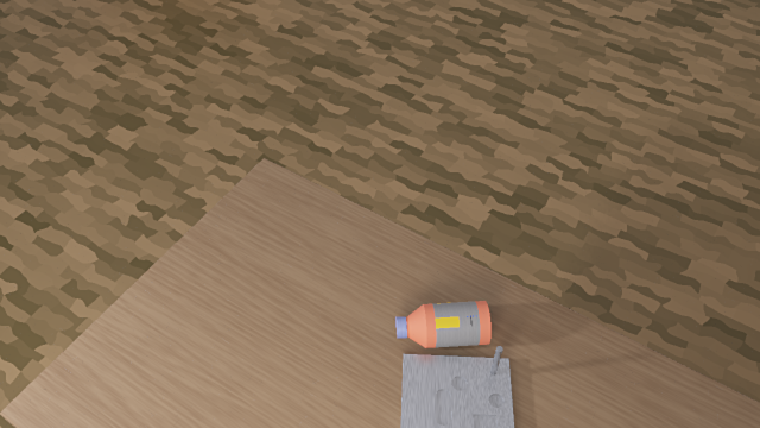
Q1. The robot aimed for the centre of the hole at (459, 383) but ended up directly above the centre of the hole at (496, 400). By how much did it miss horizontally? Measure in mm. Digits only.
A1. 54

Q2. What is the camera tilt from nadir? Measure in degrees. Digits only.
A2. 40

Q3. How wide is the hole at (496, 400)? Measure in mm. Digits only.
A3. 20

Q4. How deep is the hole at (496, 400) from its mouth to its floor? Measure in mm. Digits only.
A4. 6

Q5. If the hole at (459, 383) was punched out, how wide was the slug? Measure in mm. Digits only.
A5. 21

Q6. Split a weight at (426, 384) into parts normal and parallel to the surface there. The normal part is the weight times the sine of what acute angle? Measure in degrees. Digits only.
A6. 90

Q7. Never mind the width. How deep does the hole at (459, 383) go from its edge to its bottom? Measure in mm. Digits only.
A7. 4

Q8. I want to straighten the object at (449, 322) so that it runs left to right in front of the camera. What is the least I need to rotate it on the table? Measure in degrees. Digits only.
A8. 4

